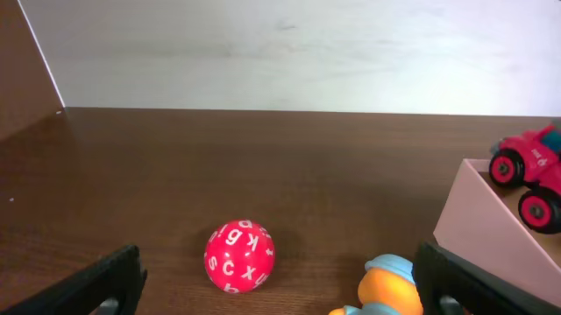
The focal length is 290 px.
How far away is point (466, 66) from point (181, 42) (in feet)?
1.866

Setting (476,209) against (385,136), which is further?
(385,136)

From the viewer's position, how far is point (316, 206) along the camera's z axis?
364mm

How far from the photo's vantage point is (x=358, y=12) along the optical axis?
20.53 inches

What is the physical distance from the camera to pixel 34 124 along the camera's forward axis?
584 millimetres

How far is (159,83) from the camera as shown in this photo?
2.022ft

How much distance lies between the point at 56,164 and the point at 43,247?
0.198 m

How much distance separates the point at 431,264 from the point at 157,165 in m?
0.436

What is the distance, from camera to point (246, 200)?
375 mm

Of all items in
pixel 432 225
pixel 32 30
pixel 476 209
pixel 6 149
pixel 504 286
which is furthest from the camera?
pixel 32 30

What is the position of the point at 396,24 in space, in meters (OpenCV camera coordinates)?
(0.214, -0.250, 0.526)

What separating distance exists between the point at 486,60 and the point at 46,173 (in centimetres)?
79.4

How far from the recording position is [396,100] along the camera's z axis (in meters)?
0.598

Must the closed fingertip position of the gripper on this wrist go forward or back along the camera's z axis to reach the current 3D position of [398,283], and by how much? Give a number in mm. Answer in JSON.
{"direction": "forward", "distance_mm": 125}

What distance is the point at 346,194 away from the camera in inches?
15.10

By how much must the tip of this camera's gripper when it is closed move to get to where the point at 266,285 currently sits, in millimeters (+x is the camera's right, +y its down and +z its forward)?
(-14, 87, 174)

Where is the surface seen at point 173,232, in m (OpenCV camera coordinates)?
(-0.126, 0.086, 0.328)

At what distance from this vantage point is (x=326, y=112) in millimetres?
619

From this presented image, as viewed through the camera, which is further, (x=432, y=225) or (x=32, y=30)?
(x=32, y=30)

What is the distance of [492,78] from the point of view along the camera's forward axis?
55.9cm

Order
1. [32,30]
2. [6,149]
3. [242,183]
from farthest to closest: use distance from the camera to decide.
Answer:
[32,30] → [6,149] → [242,183]

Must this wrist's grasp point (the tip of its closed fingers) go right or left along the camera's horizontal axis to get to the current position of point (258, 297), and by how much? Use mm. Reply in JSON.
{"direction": "left", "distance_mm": 21}

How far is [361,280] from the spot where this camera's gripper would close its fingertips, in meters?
0.183

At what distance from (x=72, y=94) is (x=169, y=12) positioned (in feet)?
1.024

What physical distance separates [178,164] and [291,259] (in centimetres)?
25.3

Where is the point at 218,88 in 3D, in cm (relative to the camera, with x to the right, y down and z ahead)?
(-13.6, -15.0, 61.3)

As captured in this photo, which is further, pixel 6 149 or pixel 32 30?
pixel 32 30
